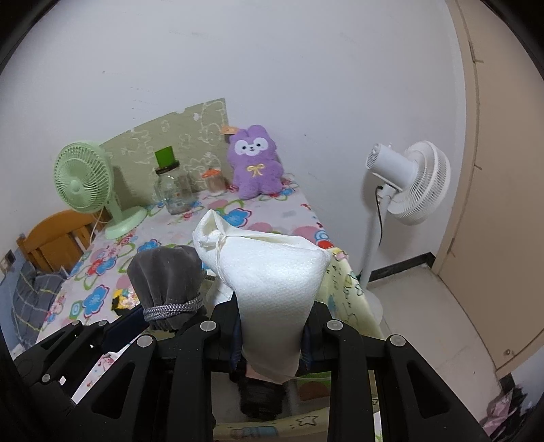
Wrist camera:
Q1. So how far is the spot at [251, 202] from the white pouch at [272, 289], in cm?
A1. 46.0 centimetres

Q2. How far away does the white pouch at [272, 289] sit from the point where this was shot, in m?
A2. 0.081 metres

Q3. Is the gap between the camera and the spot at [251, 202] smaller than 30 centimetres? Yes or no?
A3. no

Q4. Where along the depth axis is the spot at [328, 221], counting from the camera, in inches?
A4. 31.6 inches

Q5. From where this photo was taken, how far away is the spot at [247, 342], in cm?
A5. 9.0 centimetres

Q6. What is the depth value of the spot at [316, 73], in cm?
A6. 49.6 centimetres

